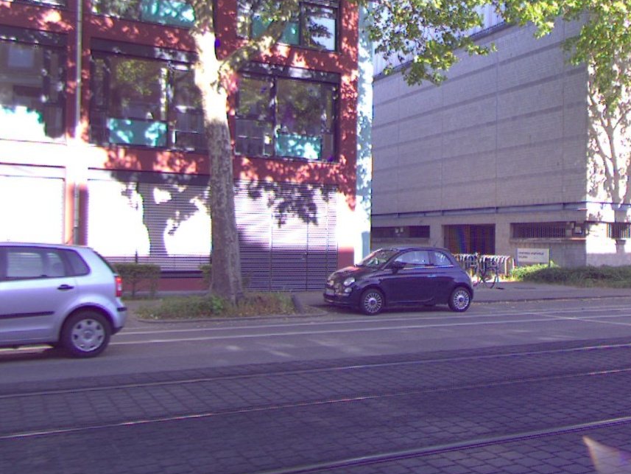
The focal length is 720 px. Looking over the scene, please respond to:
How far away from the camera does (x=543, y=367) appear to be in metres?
7.49

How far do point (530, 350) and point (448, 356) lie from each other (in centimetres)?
119

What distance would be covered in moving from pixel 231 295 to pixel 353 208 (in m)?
9.04

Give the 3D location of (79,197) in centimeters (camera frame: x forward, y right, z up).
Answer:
(1905, -583, 95)

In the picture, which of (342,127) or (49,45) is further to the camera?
(342,127)

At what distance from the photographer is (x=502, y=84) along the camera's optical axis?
30.3 m

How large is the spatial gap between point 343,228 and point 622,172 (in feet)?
39.5

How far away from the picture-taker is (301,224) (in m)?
21.4

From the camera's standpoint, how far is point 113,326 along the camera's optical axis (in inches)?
390

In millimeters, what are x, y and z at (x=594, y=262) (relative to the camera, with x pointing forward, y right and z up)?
(24814, 9949, -881)

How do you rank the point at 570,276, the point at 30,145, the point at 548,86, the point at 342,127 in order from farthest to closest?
the point at 548,86, the point at 570,276, the point at 342,127, the point at 30,145

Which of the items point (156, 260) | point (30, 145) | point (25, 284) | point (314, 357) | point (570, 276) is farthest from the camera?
point (570, 276)

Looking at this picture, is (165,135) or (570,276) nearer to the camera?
(165,135)

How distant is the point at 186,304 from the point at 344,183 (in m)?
8.40

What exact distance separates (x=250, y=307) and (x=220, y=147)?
10.4 feet

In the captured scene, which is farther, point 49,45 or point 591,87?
point 591,87

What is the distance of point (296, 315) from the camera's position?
15006 millimetres

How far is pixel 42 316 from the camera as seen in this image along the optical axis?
949 centimetres

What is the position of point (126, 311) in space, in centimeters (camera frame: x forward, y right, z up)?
(1015, -250, -96)

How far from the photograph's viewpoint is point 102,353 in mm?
9697

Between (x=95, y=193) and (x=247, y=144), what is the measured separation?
5.18 m

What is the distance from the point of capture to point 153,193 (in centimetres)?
1989

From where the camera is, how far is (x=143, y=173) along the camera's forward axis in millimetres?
19724
